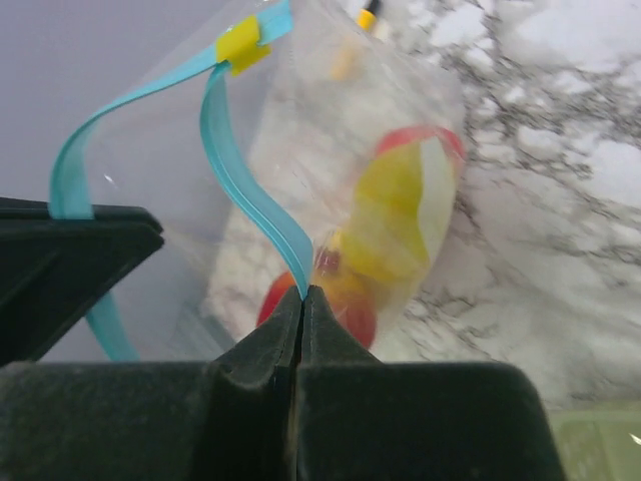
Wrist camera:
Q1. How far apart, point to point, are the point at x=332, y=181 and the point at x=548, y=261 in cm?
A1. 25.1cm

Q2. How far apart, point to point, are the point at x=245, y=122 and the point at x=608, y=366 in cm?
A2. 53.2cm

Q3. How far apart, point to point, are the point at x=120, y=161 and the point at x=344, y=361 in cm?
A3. 55.9cm

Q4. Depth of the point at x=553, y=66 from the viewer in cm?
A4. 31.1cm

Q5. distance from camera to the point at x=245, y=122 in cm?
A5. 60.1cm

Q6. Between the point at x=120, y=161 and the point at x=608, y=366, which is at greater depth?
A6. The point at x=120, y=161

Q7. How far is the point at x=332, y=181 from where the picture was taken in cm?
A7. 47.1cm

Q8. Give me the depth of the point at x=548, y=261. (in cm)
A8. 30.1cm

